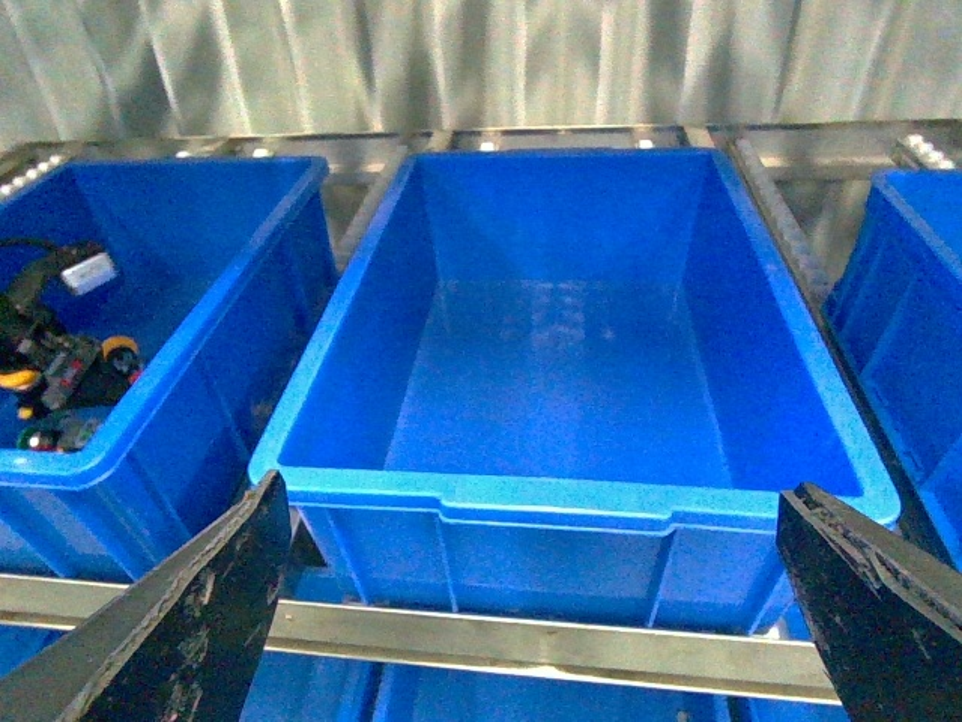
Q1. how far left-right is the empty box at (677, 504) relative to the hand
A1. 3.6 inches right

Q2. In the camera on the hand, the empty box is how much up or down from the gripper center line?
A2. 5.7 inches down

Q3. What advance is still needed to bring the fingertips level with the empty box?
A3. ~6.1 inches

